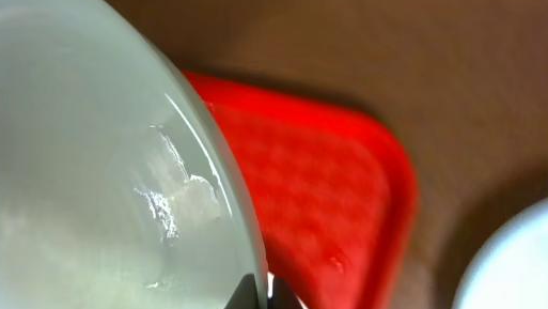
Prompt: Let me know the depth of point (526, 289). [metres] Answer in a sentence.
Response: The estimated depth of point (526, 289) from the camera is 0.204 metres.

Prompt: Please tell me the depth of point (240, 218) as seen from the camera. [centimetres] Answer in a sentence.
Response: Point (240, 218) has a depth from the camera of 9.4 centimetres.

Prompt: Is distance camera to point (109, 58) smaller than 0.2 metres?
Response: yep

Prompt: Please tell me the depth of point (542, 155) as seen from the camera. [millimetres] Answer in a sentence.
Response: Looking through the camera, point (542, 155) is about 213 millimetres away.

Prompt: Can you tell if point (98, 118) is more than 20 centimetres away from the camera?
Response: nope

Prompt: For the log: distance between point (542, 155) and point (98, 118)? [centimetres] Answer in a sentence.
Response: Between point (542, 155) and point (98, 118), the distance is 24.2 centimetres.

